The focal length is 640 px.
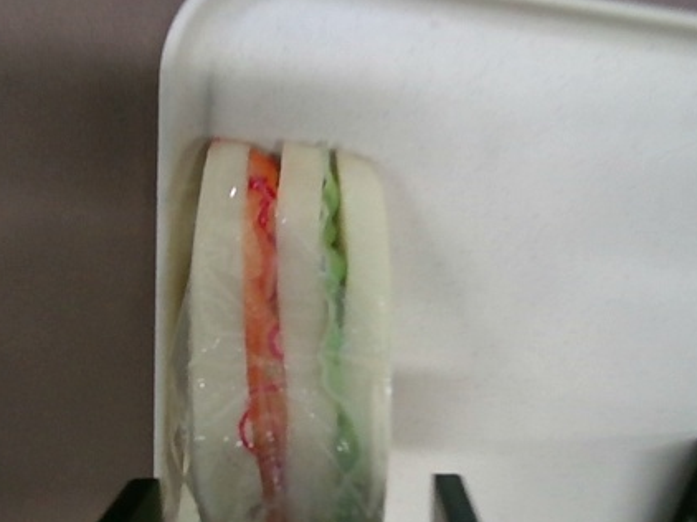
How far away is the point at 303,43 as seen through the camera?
187 mm

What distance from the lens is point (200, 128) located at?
193 mm

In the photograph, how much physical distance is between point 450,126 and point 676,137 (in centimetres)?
7.0

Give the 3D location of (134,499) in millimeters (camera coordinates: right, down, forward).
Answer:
(-46, 52, 139)

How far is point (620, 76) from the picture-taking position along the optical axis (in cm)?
18.8

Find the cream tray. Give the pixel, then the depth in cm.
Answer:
[595,217], 20.0 cm

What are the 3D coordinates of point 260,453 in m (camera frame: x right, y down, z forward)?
(-0.021, 0.045, 0.150)

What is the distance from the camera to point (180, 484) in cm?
21.2

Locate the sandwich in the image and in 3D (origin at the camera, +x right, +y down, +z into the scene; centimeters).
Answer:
[281,430], at (-1.6, 4.0, 15.1)

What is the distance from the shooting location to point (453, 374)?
21.5cm

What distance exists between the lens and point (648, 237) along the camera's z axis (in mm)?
201

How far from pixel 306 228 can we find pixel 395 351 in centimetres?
7.0

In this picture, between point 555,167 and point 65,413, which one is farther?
point 65,413

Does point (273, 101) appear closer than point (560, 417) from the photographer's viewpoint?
Yes

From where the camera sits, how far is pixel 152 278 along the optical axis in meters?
0.21

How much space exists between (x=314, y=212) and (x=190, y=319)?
0.133ft

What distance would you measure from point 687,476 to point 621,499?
0.03m

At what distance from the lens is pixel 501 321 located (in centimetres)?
21.0
